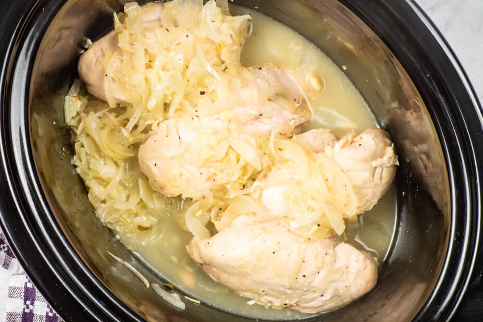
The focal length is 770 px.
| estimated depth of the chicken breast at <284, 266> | 47.6 cm |
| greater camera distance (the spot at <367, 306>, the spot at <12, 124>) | the spot at <367, 306> |
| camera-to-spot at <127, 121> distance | 50.7 cm |
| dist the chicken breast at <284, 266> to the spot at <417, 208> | 10.6 cm |
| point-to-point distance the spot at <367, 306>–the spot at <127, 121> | 20.0 cm |
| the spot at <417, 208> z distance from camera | 51.1 cm |
